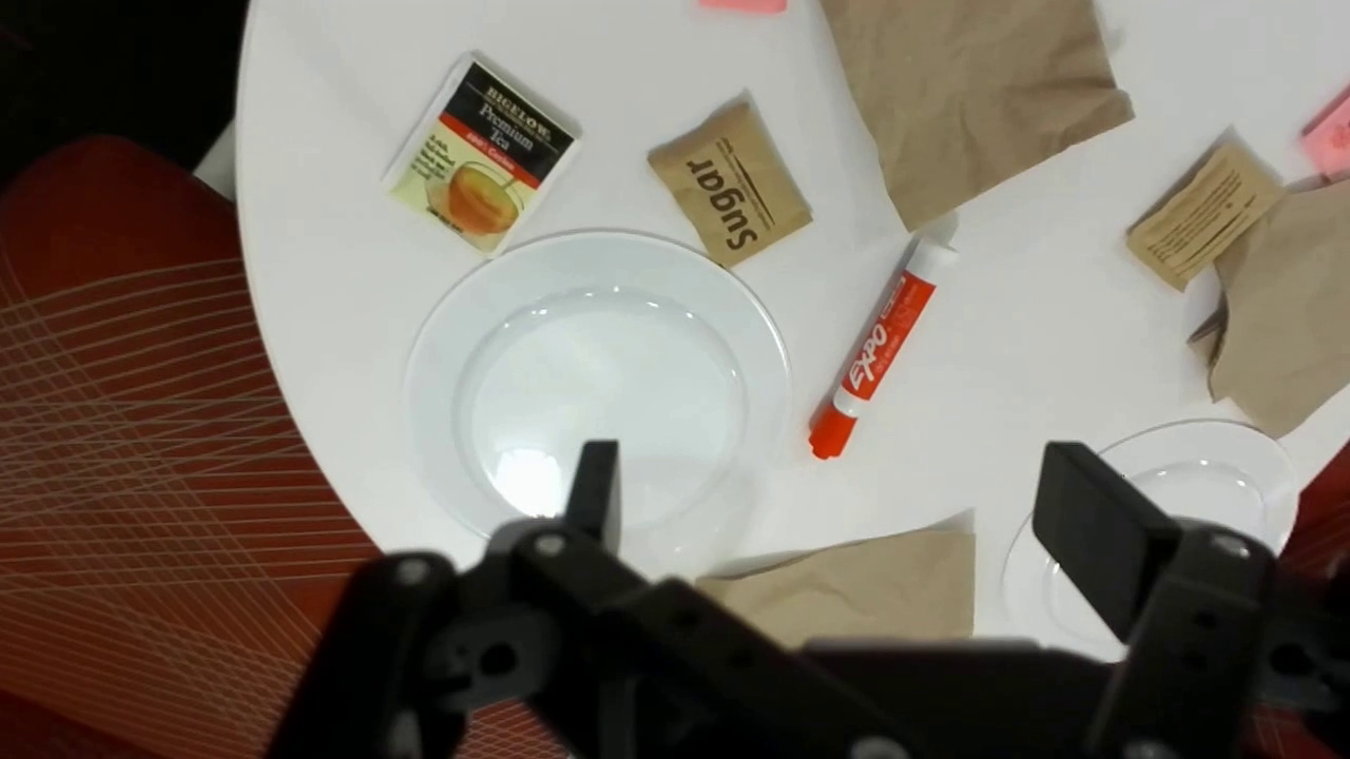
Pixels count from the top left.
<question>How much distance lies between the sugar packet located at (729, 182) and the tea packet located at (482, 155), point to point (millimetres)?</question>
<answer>102 millimeters</answer>
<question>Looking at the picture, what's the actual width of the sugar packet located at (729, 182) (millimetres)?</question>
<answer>47 millimeters</answer>
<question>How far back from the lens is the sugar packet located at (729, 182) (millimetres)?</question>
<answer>329 millimeters</answer>
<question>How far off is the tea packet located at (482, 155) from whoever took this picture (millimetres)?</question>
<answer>309 millimeters</answer>
